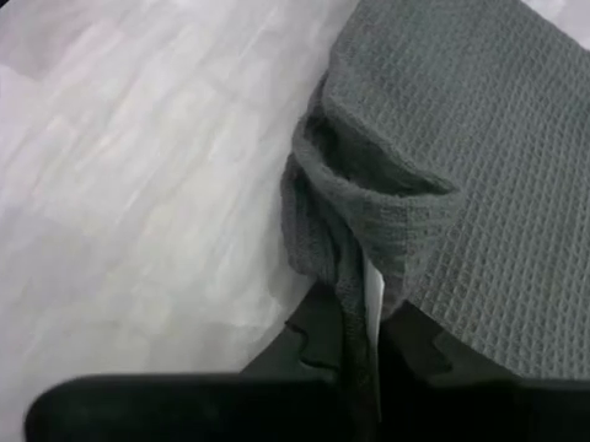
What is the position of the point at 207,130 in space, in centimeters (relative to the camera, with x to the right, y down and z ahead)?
(-2.8, -2.9, 12.9)

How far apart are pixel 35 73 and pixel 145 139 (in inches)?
1.52

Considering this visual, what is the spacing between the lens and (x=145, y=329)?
10.5 cm

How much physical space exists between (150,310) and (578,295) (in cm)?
12.7

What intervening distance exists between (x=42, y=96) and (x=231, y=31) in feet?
0.213

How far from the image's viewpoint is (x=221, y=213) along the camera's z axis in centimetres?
12.0

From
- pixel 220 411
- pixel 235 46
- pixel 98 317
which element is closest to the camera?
pixel 220 411

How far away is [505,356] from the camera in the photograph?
0.108 m

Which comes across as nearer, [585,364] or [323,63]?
[585,364]

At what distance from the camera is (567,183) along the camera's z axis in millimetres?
132

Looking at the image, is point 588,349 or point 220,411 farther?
point 588,349

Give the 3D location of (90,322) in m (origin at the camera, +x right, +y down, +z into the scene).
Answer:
(-0.052, 0.026, 0.104)

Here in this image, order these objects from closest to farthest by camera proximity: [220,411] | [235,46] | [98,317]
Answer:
1. [220,411]
2. [98,317]
3. [235,46]

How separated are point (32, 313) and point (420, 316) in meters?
0.094

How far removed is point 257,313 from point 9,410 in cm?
6.1

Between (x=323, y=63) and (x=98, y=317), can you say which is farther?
(x=323, y=63)

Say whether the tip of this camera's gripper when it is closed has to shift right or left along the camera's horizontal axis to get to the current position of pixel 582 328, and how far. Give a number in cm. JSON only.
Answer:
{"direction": "right", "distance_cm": 7.0}

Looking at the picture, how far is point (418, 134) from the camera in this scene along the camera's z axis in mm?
130

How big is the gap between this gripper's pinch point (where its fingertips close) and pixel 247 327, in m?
0.032

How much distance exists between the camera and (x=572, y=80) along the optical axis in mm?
148

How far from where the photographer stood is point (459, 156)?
13.0 cm

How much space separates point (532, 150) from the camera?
0.135 meters

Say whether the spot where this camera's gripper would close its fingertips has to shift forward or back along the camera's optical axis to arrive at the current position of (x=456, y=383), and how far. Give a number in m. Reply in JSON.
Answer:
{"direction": "back", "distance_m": 0.055}

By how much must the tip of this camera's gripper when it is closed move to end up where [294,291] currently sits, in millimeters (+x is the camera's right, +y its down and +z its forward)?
(-17, 1, 7)

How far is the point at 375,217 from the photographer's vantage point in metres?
0.102

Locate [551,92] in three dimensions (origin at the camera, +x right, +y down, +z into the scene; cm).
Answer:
(9.7, -4.9, 14.5)

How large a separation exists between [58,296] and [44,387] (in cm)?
2.2
